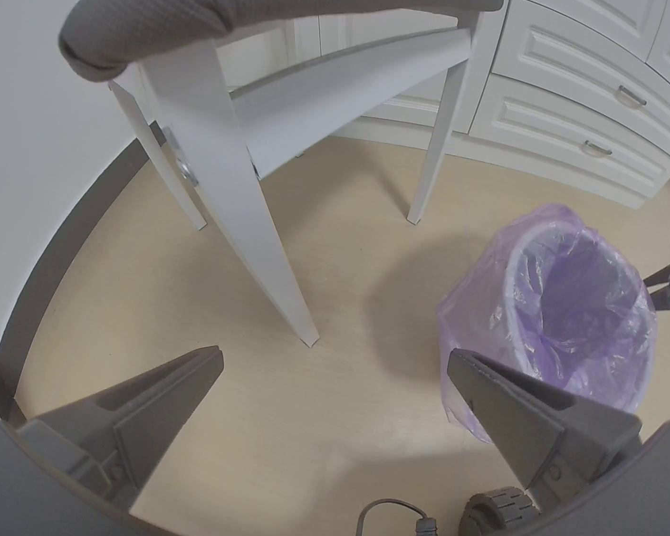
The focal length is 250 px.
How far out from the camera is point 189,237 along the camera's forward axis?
52.5cm

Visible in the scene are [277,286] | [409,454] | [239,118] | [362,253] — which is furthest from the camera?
[362,253]

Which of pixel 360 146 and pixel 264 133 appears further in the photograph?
pixel 360 146

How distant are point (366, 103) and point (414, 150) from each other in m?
0.60

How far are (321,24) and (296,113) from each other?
548mm

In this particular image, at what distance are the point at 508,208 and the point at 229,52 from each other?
852 millimetres

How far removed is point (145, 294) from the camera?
1.513 feet

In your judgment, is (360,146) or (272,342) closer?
(272,342)

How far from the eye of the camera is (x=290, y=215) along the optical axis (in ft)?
1.79

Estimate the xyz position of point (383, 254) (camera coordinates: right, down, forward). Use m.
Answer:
(0.098, -0.026, 0.492)

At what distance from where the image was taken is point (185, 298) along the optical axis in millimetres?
456

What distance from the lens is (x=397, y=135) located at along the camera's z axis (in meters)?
0.63

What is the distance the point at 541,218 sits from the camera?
232 millimetres

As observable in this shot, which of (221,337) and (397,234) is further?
(397,234)

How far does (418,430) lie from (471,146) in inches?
27.18

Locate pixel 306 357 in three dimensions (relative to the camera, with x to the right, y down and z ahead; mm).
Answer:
(-47, 150, 407)

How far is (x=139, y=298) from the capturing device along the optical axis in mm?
456

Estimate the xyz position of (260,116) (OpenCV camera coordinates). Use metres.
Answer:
(-0.031, -0.062, 0.087)

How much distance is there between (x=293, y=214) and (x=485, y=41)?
0.58 meters

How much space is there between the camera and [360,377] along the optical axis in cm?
38.9

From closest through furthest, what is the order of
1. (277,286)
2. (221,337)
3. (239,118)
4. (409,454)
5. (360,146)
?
1. (239,118)
2. (277,286)
3. (409,454)
4. (221,337)
5. (360,146)

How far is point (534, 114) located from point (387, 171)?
0.42 metres

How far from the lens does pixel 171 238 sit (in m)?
0.53
